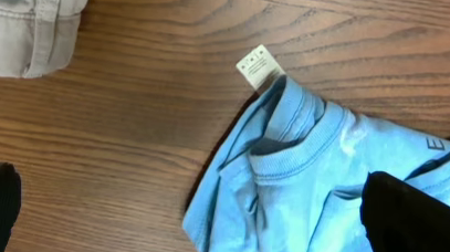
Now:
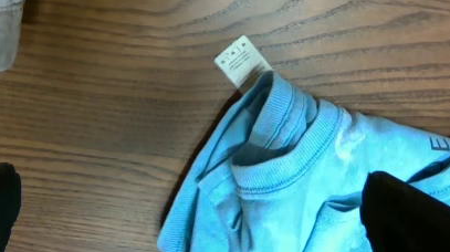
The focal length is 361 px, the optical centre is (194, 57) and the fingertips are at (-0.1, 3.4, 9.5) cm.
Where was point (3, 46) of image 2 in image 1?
[65, 48]
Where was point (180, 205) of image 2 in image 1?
[203, 191]
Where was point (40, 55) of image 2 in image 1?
[88, 58]
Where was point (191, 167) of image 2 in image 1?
[214, 158]
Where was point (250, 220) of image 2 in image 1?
[264, 203]
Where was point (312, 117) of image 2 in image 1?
[319, 115]
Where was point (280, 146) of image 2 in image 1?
[291, 139]
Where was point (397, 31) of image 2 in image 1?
[397, 43]
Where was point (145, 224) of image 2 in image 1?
[172, 209]
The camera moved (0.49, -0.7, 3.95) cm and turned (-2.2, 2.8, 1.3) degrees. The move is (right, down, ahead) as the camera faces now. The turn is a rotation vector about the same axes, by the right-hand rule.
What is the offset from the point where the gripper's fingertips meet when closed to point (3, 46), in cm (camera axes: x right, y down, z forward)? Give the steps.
Match in image 1: (65, 48)
Lens distortion: small
With the camera's turn undone = (65, 48) rotated by (2.2, -2.8, -1.3) degrees = (44, 37)
Shift in x = 44 - 3 = 41 px
Pixels from centre = 44 - 194 = -150 px
Depth = (focal length * move right - pixels from centre * move ahead) / shift = (361 * 0.49 - (-150) * 3.95) / 41 = (176.89 - (-592.5)) / 41 = 769.39 / 41 = 18.8 cm
Right of the camera = (x - centre x) * depth / focal length = (3 - 194) * 18.8 / 361 = -9.9 cm
Down from the camera = (y - centre y) * depth / focal length = (46 - 57) * 18.8 / 361 = -0.6 cm
Offset = (right, down, depth) - fingertips = (-9.9, -0.6, 18.8) - (-0.1, 3.4, 9.5) = (-9.8, -4.0, 9.3) cm
If I closed now, would that point be between the fingertips? no
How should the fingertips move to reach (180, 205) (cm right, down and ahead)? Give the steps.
Match in image 1: (203, 191)
Lens distortion: small
With the camera's turn undone = (203, 191) rotated by (2.2, -2.8, -1.3) degrees = (188, 175)
Shift in y = 175 - 205 = -30 px
Pixels from centre = 175 - 57 = 118 px
Depth = (focal length * move down - pixels from centre * move ahead) / shift = (361 * (-0.7) - 118 * 3.95) / (-30) = (-252.7 - 466.1) / (-30) = -718.8 / (-30) = 24.0 cm
Right of the camera = (x - centre x) * depth / focal length = (180 - 194) * 24.0 / 361 = -0.9 cm
Down from the camera = (y - centre y) * depth / focal length = (205 - 57) * 24.0 / 361 = 9.8 cm
Offset = (right, down, depth) - fingertips = (-0.9, 9.8, 24.0) - (-0.1, 3.4, 9.5) = (-0.8, 6.4, 14.5) cm
If I closed now, would that point be between the fingertips? no
